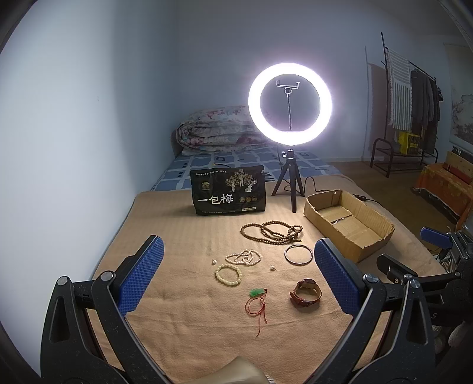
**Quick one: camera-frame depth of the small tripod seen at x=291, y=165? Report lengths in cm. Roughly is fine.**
The depth is 59 cm.

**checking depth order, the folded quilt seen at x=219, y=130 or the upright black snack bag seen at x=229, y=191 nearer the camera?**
Closer: the upright black snack bag

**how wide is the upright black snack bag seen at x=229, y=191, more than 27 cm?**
no

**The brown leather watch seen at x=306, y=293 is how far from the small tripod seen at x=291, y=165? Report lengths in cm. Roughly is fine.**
Around 41 cm.

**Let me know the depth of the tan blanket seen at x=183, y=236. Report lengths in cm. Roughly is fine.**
Looks like 50 cm.

